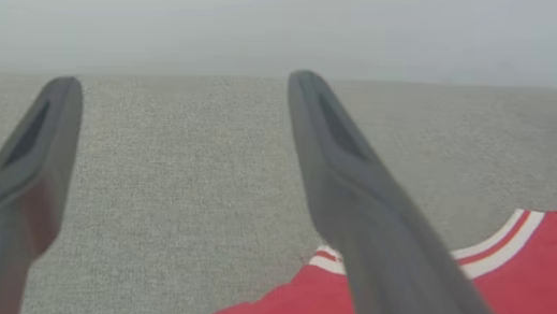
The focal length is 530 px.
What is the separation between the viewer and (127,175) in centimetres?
33.2

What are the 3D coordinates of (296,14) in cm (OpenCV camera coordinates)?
(2.2, -16.8, 61.3)

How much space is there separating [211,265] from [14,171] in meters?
0.222

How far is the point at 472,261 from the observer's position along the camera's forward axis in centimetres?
32.4

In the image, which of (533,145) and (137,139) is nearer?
(137,139)

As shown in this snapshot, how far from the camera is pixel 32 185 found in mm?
76

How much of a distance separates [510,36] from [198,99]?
472 mm

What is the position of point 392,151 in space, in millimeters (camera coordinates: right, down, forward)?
(81, -6, 400)

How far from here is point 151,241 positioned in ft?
0.974

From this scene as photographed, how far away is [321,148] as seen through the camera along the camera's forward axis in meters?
0.086

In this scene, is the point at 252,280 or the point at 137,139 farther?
the point at 137,139

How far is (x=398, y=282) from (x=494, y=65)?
722 millimetres

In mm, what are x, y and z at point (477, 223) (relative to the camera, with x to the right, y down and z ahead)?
(119, 38, 351)

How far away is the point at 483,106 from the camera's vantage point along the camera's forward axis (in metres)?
0.486

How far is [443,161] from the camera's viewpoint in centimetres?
39.9

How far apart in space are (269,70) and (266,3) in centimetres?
8.8

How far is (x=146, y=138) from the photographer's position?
36.7 centimetres

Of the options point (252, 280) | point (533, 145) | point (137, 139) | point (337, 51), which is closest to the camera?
point (252, 280)

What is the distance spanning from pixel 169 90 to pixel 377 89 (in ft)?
0.612

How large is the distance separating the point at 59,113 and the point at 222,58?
55.3 cm

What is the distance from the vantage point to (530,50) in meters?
0.722

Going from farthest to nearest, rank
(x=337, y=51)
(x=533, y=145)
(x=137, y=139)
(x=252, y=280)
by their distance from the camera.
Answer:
1. (x=337, y=51)
2. (x=533, y=145)
3. (x=137, y=139)
4. (x=252, y=280)
